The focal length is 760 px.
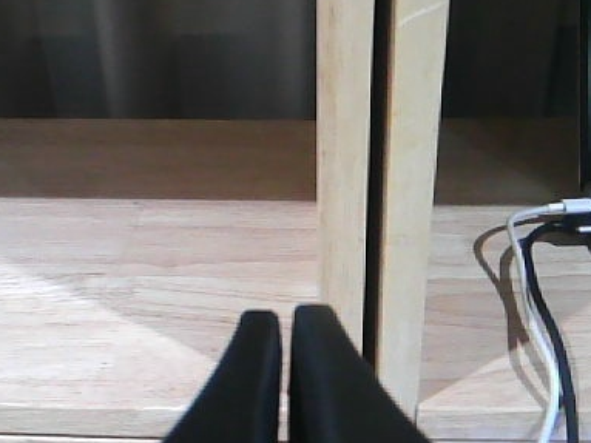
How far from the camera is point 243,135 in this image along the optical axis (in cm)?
56.2

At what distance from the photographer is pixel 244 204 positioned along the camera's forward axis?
474mm

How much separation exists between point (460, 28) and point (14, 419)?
45.7cm

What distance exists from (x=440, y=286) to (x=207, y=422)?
33.0 cm

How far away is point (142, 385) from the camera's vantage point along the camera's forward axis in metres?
0.342

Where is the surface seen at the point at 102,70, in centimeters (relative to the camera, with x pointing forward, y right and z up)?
(66.4, -17.0, 13.3)

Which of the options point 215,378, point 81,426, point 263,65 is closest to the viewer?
point 215,378

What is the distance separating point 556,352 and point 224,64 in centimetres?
40.9

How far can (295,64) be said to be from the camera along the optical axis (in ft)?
2.143

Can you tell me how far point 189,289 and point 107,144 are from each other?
194mm

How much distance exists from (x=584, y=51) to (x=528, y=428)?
0.780ft

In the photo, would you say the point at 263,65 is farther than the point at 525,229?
Yes

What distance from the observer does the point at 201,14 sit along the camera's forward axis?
25.00 inches

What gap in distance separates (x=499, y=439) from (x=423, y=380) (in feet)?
0.127

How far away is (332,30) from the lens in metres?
0.240

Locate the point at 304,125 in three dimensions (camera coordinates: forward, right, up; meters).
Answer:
(0.578, 0.007, 0.073)

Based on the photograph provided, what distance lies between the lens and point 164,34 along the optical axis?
2.113ft

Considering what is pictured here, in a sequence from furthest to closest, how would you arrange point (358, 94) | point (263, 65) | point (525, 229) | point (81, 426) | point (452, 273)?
point (263, 65) → point (525, 229) → point (452, 273) → point (81, 426) → point (358, 94)

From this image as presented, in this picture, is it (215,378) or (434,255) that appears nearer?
(215,378)

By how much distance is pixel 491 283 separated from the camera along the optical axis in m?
0.405

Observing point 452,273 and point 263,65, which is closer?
point 452,273

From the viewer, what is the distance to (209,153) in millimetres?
534

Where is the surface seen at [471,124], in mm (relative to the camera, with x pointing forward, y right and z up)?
(575, 133, 73)
